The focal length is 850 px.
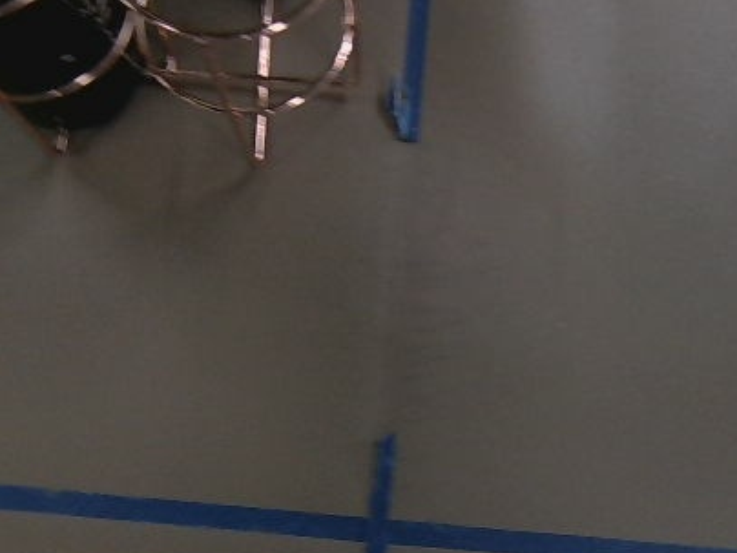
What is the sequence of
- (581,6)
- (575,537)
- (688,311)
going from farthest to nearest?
(581,6), (688,311), (575,537)

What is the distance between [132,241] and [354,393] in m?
0.120

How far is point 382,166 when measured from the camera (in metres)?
0.400

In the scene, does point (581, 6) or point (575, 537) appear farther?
point (581, 6)

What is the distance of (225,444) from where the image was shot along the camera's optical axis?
36.8cm

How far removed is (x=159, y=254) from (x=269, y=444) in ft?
0.321

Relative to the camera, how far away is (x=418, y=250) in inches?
15.37

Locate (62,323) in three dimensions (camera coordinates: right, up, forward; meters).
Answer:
(-0.132, -0.020, 0.379)

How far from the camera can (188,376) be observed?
0.375m

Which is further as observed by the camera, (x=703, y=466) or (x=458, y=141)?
(x=458, y=141)

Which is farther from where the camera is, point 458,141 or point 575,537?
point 458,141

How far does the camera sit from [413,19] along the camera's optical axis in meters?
0.420

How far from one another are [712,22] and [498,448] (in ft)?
0.800

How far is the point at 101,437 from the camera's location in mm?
368

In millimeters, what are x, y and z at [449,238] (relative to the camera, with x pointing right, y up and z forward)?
(38, 18, 392)

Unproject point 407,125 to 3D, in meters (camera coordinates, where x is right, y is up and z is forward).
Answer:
(0.019, 0.073, 0.406)

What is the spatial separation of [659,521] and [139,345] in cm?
23.8

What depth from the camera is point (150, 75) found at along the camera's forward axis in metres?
0.406

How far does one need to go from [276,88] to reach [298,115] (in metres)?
0.017

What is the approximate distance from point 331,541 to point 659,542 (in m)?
0.141

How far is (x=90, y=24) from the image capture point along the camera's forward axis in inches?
13.59

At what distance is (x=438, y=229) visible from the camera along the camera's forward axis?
0.393m

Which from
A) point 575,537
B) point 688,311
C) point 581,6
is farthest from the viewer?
point 581,6
